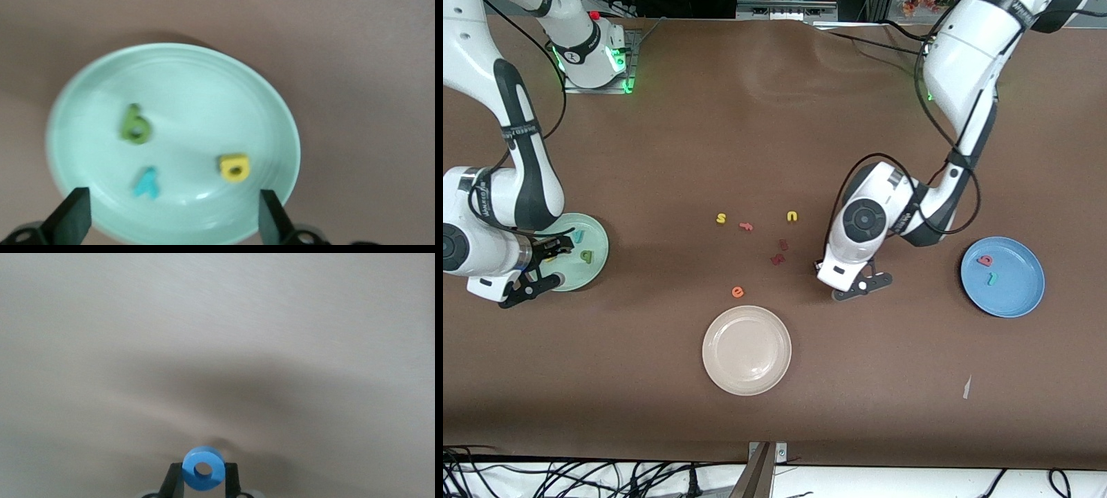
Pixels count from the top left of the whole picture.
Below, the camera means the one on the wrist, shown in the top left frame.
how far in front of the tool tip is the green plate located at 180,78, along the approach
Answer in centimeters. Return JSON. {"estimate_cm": 7}
